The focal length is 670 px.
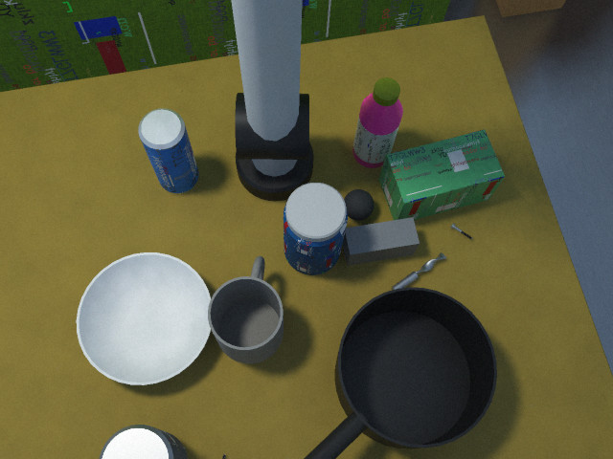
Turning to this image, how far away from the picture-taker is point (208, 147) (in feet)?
2.97

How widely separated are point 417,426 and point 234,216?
34.4 cm

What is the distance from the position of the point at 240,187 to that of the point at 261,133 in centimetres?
15.1

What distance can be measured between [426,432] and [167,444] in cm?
30.0

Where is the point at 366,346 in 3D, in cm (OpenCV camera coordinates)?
(7.2, 14.2, 81.2)

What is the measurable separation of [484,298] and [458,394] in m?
0.12

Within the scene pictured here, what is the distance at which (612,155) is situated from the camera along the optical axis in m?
1.93

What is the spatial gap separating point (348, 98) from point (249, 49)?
1.202 ft

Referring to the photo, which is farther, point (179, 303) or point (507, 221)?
point (507, 221)

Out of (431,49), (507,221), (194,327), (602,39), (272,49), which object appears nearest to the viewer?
(272,49)

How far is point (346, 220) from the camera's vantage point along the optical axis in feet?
2.44

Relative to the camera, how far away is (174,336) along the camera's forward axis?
2.660ft

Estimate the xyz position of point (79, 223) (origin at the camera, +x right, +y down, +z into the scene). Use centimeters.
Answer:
(-29.1, -0.8, 86.2)

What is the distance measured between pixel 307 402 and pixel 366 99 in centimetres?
36.5

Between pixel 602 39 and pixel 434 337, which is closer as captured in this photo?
pixel 434 337

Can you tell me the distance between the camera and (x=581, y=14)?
6.880 feet

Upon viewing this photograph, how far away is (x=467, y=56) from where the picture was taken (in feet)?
3.16

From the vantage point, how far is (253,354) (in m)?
0.75

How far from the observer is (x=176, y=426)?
778mm

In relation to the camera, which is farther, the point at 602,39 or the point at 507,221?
the point at 602,39

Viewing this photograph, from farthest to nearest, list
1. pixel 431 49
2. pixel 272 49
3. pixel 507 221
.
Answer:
1. pixel 431 49
2. pixel 507 221
3. pixel 272 49

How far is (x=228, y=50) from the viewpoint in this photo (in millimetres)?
1149

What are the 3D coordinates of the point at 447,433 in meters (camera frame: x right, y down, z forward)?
(0.160, 0.232, 0.763)
